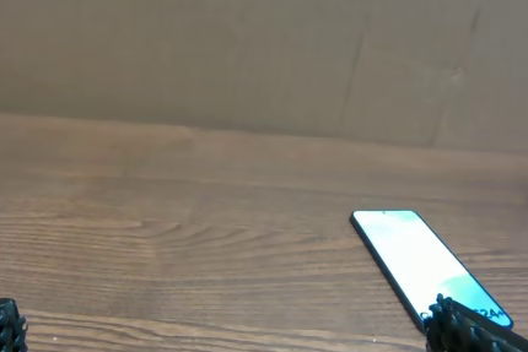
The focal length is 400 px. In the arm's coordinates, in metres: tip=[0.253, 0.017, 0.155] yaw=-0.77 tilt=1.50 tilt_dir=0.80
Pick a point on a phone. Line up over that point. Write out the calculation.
Phone: pixel (426, 272)
Going straight down, the gripper lands: below the image
Error right in the image ~ 0.198 m
Error up in the image ~ 0.197 m
Image right, in the arm's axes = (cos(yaw), sin(yaw)) = (cos(-0.77), sin(-0.77)) = (0.718, -0.696)
Image up, in the arm's axes = (-sin(yaw), cos(yaw)) = (0.696, 0.718)
Move = error right * image right + error up * image up = 0.198 * (0.718, -0.696) + 0.197 * (0.696, 0.718) = (0.279, 0.004) m
Goal = tip + move = (0.253, 0.017) + (0.279, 0.004) = (0.532, 0.021) m
Length of the move = sqrt(0.279**2 + 0.004**2) = 0.279 m
Already lined up (within 0.02 m)? 0.279 >= 0.02, so no
